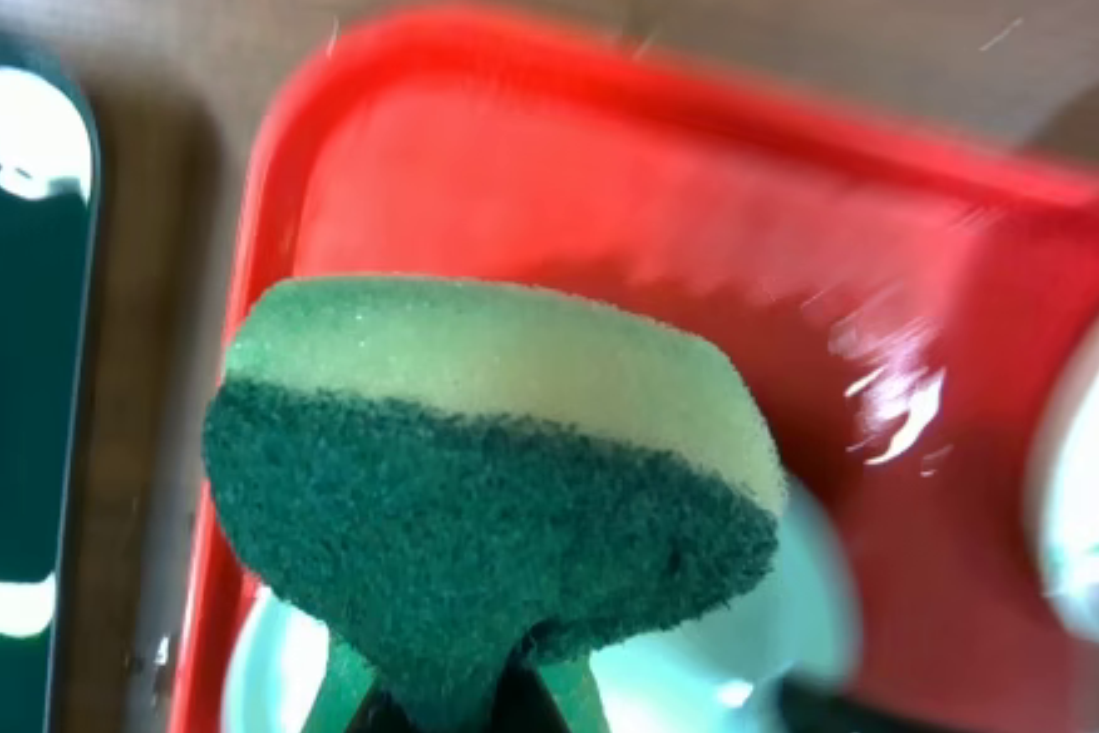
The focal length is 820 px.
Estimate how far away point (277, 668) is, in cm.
24.1
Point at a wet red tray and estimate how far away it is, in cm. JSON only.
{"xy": [894, 264], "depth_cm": 23.2}
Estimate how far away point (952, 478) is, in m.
0.256
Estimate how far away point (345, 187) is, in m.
0.206
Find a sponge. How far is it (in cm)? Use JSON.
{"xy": [493, 460], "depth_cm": 6.7}
